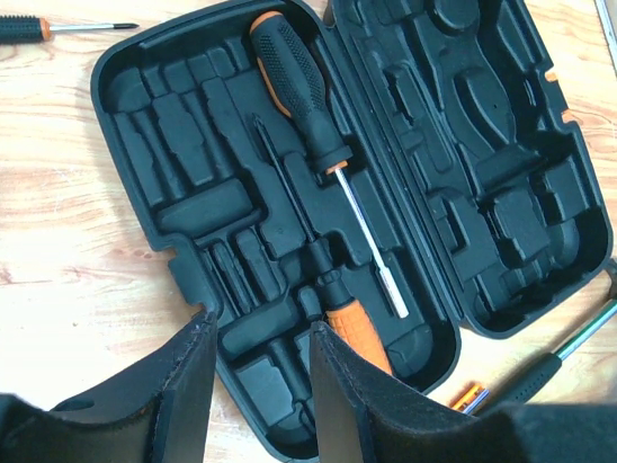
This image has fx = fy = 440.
(1) Which way, left or right, should you tell someone standing in front of the camera and facing it to turn so the case @ [473, 179] is straight ahead?
Solution: left
(2) Where would you grab the case @ [473, 179], its left or right side, to pull it out toward the nearest side edge of the image?
Solution: right
